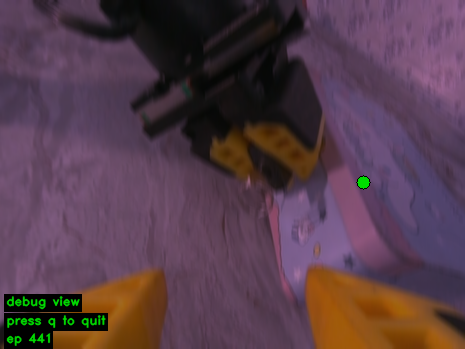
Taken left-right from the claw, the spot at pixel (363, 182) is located 0.071 metres right.
